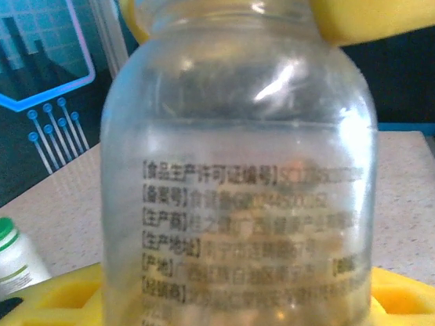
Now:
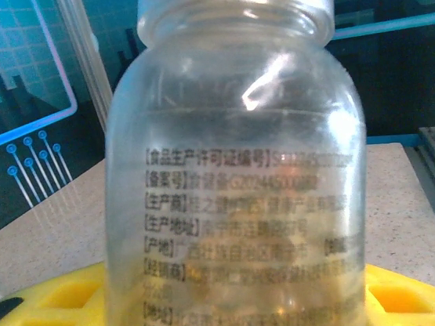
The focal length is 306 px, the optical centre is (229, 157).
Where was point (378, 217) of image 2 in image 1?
[398, 204]
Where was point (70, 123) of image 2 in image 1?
[88, 91]
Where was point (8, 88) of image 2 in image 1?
[29, 52]
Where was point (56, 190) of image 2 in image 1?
[73, 157]
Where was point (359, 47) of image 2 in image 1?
hidden
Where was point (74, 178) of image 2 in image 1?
[90, 147]
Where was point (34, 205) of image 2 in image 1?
[53, 172]
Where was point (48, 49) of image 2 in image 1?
[69, 14]
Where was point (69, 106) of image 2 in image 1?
[87, 74]
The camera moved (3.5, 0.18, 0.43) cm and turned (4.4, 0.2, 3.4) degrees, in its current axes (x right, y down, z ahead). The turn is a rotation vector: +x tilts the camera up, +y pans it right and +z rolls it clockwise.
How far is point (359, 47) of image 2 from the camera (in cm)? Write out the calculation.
Same point in image 1: hidden, so can't triangulate
Depth by eye ≈ 58.1 cm
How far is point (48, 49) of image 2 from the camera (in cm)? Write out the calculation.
Same point in image 1: (69, 14)
Lens distortion: small
Without the rotation = (69, 14) rotated by (-4.4, -0.2, -3.4) degrees = (65, 51)
Shift in x = 65 - 48 = 17 px
Pixels from centre = 65 - 229 = -164 px
Depth = (focal length · move right - pixels from centre · move ahead) / shift = (306 · 3.5 - (-164) · 0.43) / 17 = (1071 - (-70.52)) / 17 = 1141.52 / 17 = 67.1 cm
